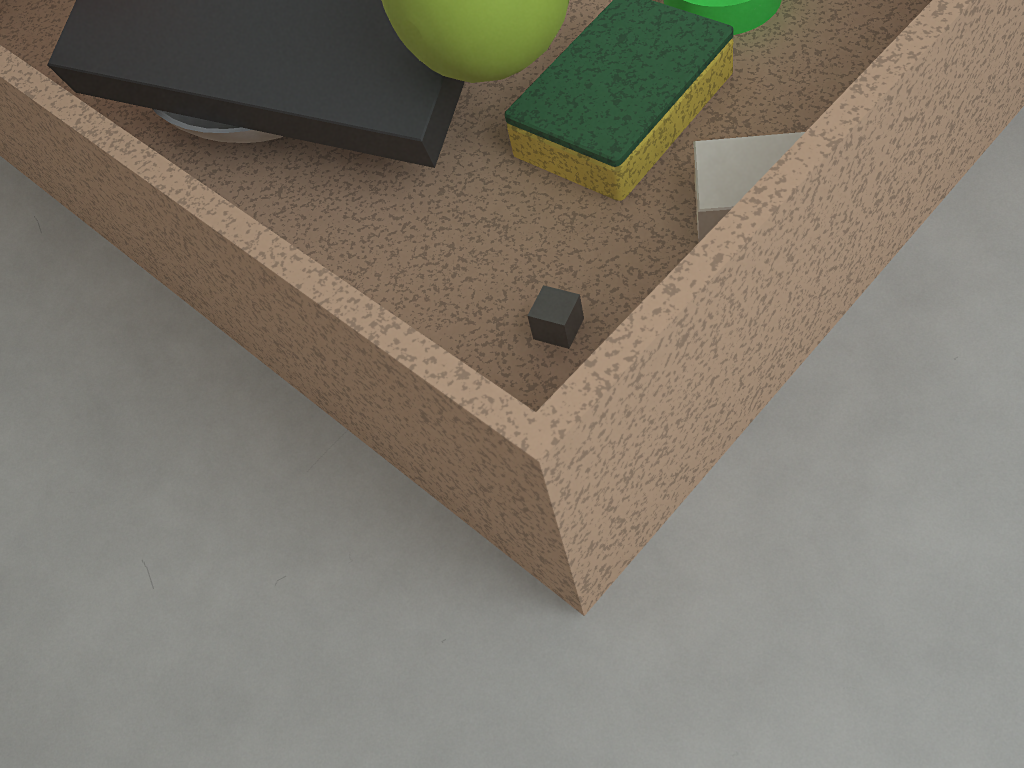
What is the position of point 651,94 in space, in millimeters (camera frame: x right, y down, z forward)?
(67, -138, 496)

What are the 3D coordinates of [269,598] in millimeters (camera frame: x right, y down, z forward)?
(-98, 86, 418)

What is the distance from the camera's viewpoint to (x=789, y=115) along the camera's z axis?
51.4 cm

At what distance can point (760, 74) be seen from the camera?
534 millimetres

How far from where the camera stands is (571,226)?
0.498m

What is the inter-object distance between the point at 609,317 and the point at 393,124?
5.29 inches

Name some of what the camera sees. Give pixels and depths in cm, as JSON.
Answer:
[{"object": "sponge", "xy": [620, 94], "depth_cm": 49.9}]

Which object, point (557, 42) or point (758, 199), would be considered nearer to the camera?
point (758, 199)

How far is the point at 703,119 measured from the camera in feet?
1.714

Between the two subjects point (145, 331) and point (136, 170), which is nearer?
point (136, 170)

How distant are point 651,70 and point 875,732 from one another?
31.5cm

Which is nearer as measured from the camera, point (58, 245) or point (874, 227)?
point (874, 227)

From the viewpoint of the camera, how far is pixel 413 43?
443mm

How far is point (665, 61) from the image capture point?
19.95 inches

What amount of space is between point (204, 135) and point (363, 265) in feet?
0.376

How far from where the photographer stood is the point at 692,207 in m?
0.492

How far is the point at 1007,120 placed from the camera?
48.7cm

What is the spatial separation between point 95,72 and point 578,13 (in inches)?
10.20
